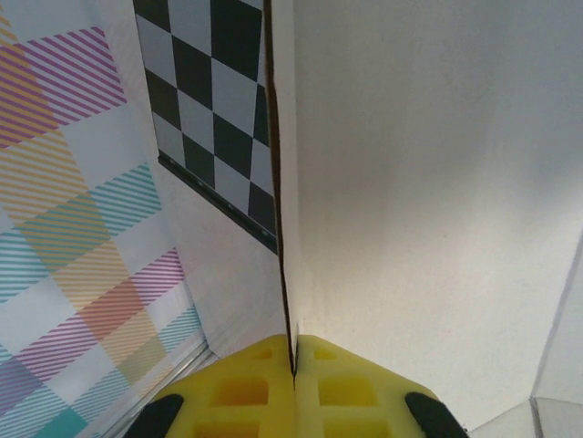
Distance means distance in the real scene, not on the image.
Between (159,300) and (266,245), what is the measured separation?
0.423 m

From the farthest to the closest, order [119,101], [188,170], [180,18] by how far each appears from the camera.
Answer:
[119,101], [188,170], [180,18]

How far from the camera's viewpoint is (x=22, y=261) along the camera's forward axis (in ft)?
1.400

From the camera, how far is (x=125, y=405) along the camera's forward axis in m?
0.713

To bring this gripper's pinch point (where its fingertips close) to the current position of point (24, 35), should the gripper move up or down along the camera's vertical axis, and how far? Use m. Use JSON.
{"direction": "up", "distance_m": 0.209}

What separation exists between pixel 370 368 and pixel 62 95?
0.433m

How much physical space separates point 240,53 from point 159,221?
0.407m

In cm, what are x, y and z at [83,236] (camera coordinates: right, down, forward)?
(-27.3, 2.2, 47.5)

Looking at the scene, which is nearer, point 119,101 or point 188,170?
point 188,170

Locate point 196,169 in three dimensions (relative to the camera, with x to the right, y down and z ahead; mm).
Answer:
(-81, -45, 317)

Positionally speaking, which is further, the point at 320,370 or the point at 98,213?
the point at 98,213

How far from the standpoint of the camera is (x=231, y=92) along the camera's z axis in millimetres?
232

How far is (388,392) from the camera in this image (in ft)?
0.210

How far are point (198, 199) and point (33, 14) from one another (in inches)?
9.29

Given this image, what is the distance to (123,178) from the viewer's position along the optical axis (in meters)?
0.481

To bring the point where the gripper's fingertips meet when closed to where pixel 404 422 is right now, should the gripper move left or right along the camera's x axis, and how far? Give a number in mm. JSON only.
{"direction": "right", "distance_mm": 17}

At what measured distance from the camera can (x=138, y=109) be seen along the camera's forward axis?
0.416 metres

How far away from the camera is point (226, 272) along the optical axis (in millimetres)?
504

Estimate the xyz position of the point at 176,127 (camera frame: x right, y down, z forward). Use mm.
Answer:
(-93, -78, 300)

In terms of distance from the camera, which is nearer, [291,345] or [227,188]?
[291,345]

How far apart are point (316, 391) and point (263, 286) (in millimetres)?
390

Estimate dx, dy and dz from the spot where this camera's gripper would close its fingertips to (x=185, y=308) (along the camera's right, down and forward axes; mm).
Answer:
(-207, 143, 628)

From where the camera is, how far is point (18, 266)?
1.401ft

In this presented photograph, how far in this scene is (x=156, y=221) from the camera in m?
0.557

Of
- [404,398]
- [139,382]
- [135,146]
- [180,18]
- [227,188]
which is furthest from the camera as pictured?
[139,382]

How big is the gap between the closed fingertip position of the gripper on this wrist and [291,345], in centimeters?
1.5
